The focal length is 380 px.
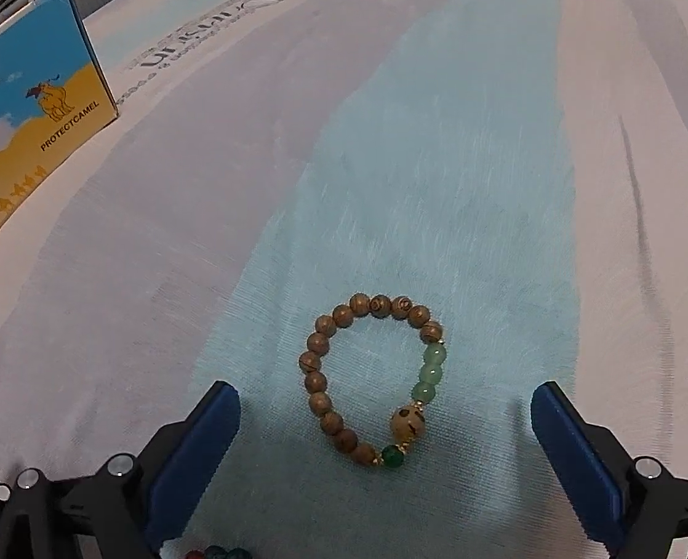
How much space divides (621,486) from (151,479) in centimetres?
10.3

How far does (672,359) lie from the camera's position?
124 millimetres

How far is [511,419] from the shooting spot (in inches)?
4.88

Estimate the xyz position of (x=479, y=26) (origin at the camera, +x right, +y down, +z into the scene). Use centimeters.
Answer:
(13.1, -26.2, 30.7)

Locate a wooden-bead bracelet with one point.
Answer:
[316,342]

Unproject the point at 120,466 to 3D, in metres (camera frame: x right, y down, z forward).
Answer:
(-0.054, 0.042, 0.069)

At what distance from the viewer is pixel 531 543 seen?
10.0 centimetres

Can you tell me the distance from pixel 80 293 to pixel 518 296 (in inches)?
8.43

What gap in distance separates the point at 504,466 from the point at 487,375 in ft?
0.118

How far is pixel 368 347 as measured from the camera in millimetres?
143

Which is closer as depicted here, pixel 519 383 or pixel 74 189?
pixel 519 383

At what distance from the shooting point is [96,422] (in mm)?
132

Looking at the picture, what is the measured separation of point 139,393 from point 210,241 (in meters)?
0.078

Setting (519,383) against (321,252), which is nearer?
(519,383)

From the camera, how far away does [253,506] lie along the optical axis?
118 mm

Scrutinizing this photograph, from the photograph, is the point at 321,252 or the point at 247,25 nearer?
the point at 321,252

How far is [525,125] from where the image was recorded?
21.3 centimetres

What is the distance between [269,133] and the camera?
214mm
